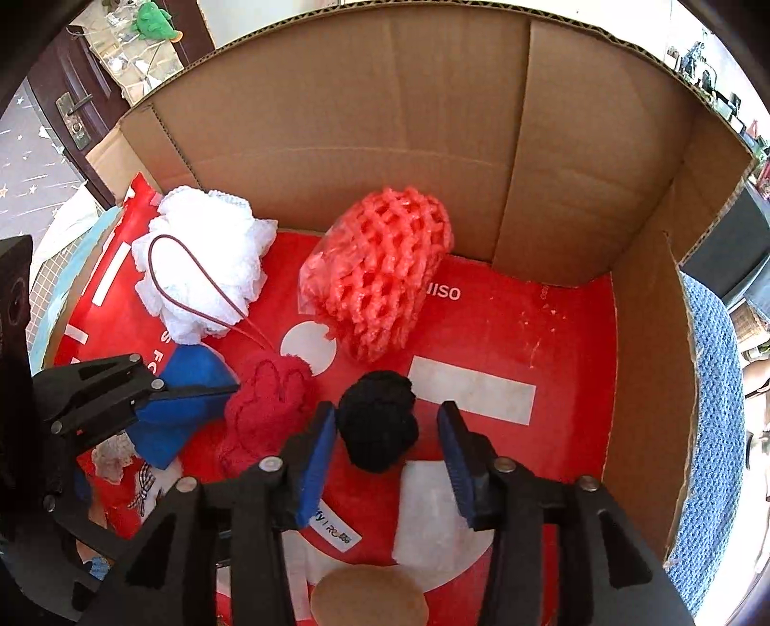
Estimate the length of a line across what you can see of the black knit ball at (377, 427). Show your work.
True size ≈ 4.3 cm
Endpoints: (372, 371), (382, 472)
Size in pixels = √((382 − 372)² + (472 − 371)²) = 101 px
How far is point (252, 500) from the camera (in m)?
0.061
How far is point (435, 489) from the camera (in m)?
0.104
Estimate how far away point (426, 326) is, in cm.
15.3
